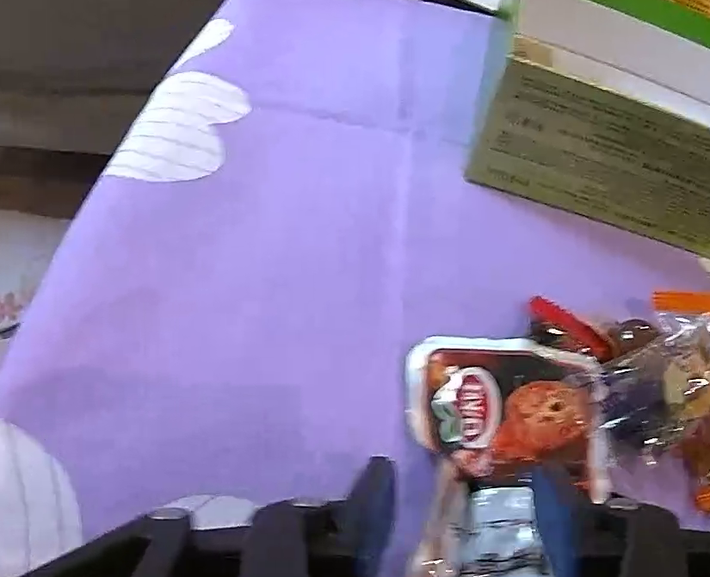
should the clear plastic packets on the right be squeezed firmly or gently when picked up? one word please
gently
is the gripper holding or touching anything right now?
there's something shiny and silver between its fingers, but it's hard to tell if it's actually being gripped.
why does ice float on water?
ice floats because it's less dense than liquid water.
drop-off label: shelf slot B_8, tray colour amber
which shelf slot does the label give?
the label says shelf slot B_8.
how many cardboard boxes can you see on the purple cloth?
there's one cardboard box on the cloth.
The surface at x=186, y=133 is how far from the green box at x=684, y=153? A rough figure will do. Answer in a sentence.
It comes to 9 inches.
